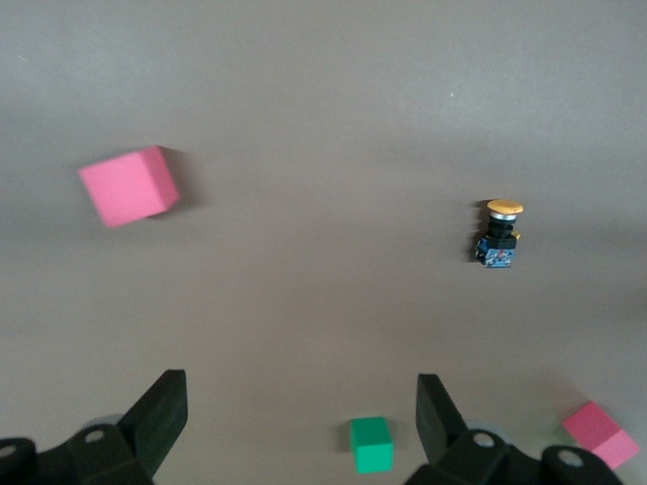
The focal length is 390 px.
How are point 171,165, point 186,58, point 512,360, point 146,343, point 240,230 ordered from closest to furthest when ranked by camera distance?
point 186,58
point 171,165
point 240,230
point 146,343
point 512,360

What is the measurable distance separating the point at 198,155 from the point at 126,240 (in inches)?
5.11

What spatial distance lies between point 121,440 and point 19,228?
0.433 meters

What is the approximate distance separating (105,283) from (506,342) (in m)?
0.527

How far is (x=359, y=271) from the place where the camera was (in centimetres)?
48.5

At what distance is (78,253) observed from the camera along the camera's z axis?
17.32 inches

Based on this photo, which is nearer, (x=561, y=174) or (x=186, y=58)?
(x=186, y=58)

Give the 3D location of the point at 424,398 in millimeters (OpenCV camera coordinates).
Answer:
(35, 54, 138)

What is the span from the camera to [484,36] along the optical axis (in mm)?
409

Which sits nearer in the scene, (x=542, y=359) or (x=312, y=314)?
(x=312, y=314)

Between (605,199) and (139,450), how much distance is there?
56.5 centimetres

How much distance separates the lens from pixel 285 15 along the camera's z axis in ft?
1.256

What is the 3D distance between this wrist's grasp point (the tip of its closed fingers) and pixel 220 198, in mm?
315

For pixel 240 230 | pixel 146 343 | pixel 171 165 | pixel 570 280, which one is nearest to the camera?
pixel 171 165

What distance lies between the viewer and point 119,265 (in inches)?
17.71

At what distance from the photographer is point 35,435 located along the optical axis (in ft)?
1.690

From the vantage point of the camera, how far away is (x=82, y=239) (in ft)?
1.429

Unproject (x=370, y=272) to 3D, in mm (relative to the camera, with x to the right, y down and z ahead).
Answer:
(54, 32, 487)

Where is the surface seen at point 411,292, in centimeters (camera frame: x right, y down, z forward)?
(10.9, 5.9, 50.3)

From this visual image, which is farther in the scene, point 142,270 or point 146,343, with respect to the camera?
point 146,343

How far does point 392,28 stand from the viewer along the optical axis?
1.303 ft

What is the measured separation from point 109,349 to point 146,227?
170 millimetres

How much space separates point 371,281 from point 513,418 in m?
0.335

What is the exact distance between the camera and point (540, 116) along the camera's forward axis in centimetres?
44.5

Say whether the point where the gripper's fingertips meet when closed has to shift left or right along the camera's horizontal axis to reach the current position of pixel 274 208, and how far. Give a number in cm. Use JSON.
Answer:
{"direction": "left", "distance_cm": 4.9}

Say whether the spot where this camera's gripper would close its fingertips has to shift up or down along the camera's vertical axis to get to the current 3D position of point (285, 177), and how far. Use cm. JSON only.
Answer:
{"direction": "up", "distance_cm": 14.0}

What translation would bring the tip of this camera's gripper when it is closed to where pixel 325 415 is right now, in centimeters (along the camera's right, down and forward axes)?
(0.8, 17.8, 39.1)
